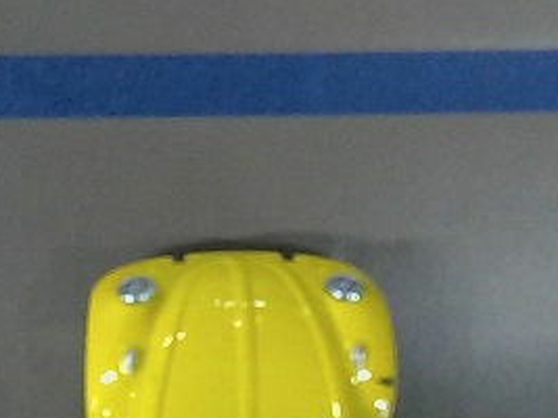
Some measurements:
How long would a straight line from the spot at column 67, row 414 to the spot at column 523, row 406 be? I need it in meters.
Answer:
0.082m
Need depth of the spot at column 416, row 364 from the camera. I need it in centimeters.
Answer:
17.3cm
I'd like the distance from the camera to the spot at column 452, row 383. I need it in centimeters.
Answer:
17.4cm
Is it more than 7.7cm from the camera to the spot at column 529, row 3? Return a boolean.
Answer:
true
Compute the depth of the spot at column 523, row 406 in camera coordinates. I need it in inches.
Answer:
6.9in
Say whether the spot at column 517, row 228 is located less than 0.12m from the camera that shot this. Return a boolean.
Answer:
false
